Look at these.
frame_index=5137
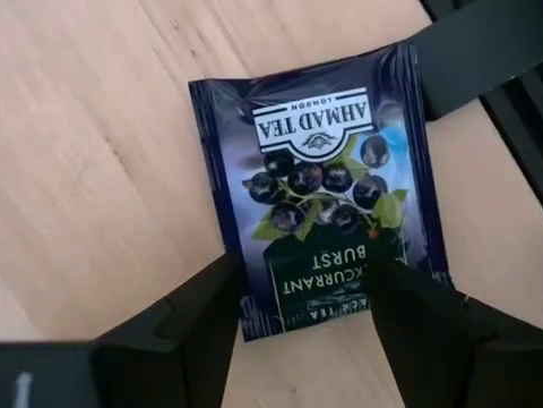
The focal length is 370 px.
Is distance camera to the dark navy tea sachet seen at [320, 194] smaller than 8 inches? Yep.
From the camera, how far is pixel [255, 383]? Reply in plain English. Close to 4.4 inches.
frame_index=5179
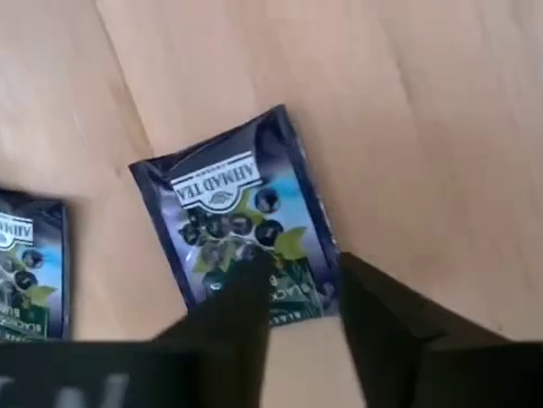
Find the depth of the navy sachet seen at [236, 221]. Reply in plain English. Close to 5.3 inches.
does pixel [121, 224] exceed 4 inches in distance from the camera Yep.
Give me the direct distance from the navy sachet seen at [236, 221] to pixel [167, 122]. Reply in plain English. approx 1.8 inches
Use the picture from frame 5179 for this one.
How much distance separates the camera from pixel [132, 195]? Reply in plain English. 5.8 inches, roughly.
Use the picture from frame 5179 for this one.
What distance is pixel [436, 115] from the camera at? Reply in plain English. 4.7 inches, roughly.
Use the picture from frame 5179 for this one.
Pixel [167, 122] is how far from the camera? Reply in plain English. About 5.5 inches from the camera.
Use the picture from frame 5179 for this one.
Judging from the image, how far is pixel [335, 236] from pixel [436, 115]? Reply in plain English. Looks like 2.1 inches.
